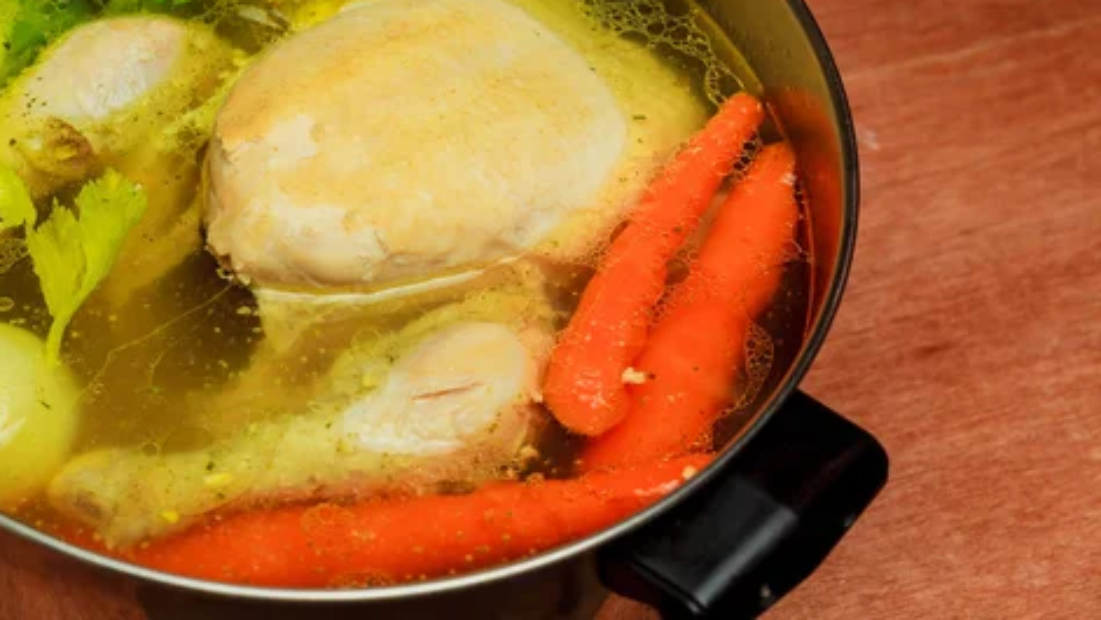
The boiled chicken piece near 344,429 lies at a distance from the green herb leaf near 82,246 of about 7.4 cm.
The boiled chicken piece near 344,429 has a depth from the camera of 60.2 cm.
The range from the camera to the green herb leaf near 82,246 is 60.9 cm.
At its longest, the orange carrot near 410,532 measures roughly 13.0 cm.
